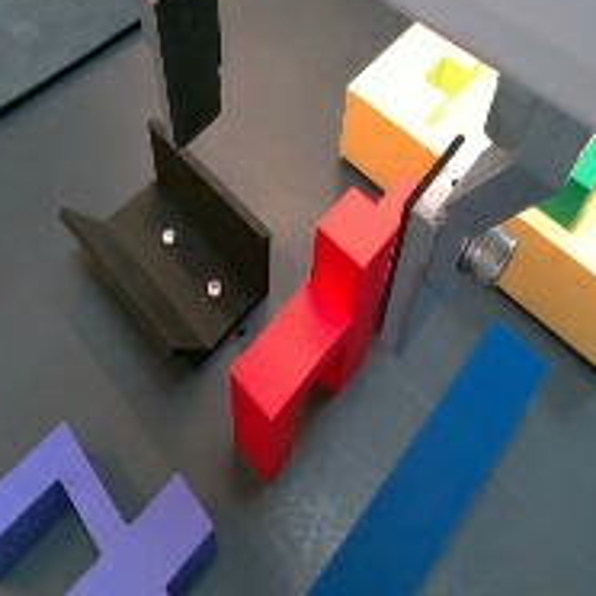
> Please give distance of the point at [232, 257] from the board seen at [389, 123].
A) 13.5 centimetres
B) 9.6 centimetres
A) 13.5 centimetres
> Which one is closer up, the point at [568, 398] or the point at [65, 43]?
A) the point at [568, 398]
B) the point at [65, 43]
A) the point at [568, 398]
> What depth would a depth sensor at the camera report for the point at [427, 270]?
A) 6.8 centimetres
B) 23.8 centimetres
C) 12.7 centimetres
C) 12.7 centimetres
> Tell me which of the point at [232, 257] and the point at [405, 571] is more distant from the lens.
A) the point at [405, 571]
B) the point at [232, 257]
B) the point at [232, 257]
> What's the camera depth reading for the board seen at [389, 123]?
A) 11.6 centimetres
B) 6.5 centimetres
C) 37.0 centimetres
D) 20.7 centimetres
C) 37.0 centimetres
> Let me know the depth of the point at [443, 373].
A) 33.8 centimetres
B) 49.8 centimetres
A) 33.8 centimetres
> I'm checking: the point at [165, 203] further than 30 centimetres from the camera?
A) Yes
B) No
A) Yes
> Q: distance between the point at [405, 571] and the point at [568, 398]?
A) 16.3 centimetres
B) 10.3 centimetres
A) 16.3 centimetres
